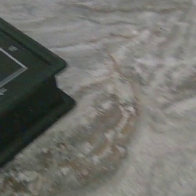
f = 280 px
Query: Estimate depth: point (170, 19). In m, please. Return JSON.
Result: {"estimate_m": 0.258}
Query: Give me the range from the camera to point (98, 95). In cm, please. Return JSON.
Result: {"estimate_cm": 20.5}
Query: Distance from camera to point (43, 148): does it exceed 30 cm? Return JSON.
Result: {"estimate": false}
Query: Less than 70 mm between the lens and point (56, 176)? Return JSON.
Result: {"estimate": false}
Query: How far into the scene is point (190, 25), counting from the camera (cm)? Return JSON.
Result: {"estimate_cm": 25.1}
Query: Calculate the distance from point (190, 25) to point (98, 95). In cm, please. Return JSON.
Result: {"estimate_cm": 11.7}
